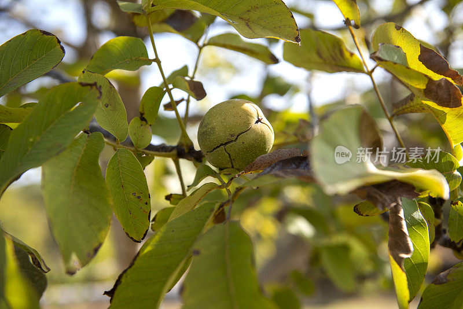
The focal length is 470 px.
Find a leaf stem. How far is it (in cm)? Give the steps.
Location: (184, 135)
Edges: (144, 16), (187, 148)
Size in the image = sqrt((187 - 144)^2 + (148 - 16)^2) = 139 px
Real size: about 9.3 cm
Depth = focal length * real size / size in the image = 470 * 9.3 / 139 = 31.4 cm
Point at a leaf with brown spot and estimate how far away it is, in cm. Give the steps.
Location: (322, 53)
Edges: (283, 45), (361, 62)
Size in the image = sqrt((361 - 283)^2 + (62 - 45)^2) = 80 px
Real size: about 5.5 cm
Depth = focal length * real size / size in the image = 470 * 5.5 / 80 = 32.3 cm
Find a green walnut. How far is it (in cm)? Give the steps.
Location: (234, 134)
Edges: (199, 143), (270, 125)
Size in the image = sqrt((270 - 199)^2 + (143 - 125)^2) = 73 px
Real size: about 4.5 cm
Depth = focal length * real size / size in the image = 470 * 4.5 / 73 = 29.0 cm
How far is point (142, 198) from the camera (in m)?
0.27
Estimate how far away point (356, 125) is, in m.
0.20
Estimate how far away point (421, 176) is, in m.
0.20
